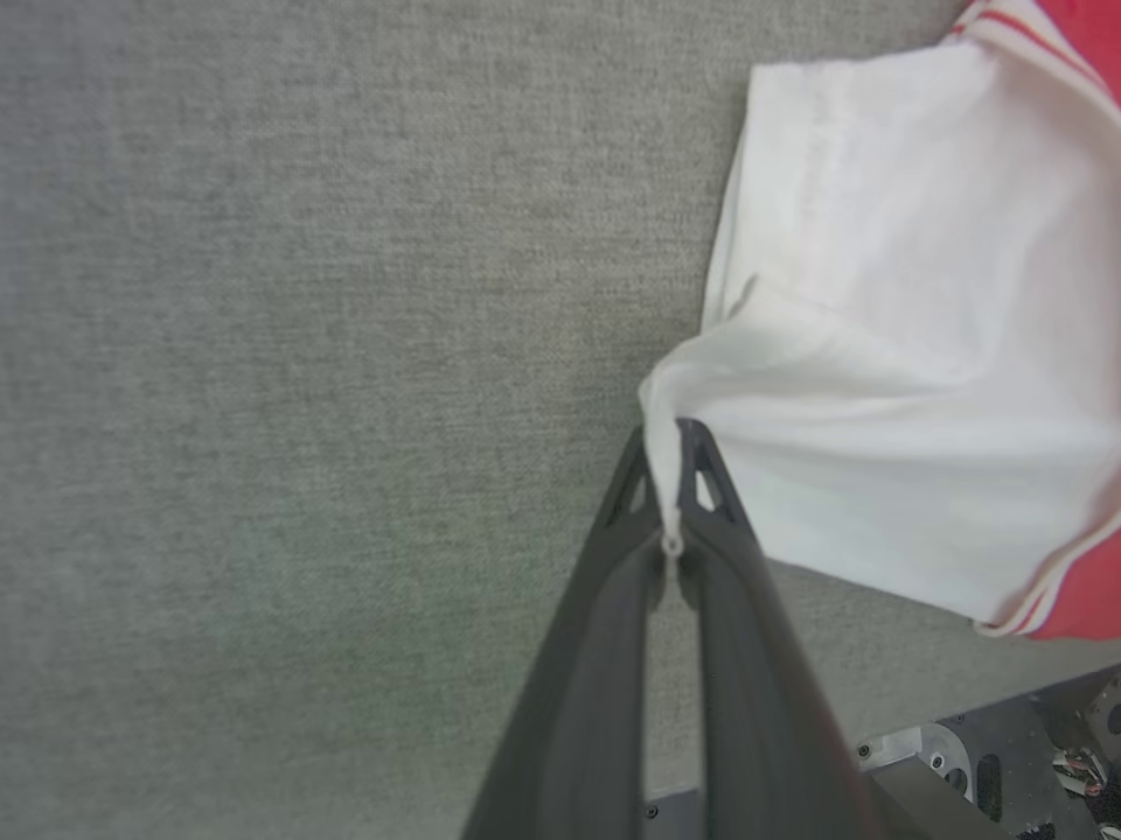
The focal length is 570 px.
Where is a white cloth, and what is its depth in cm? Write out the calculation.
Position in the image: (912, 375)
Opposite edges: (852, 580), (991, 49)
Apparent size = √((991 − 852)² + (580 − 49)²) = 549 px
Physical size ≈ 11.9 cm
Distance = focal length × physical size ÷ apparent size = 570 × 11.9 ÷ 549 = 12.4 cm
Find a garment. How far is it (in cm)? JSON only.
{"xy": [1031, 375], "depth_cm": 12.9}
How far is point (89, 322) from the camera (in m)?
0.089
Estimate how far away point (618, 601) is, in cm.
6.9
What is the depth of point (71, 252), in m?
0.087
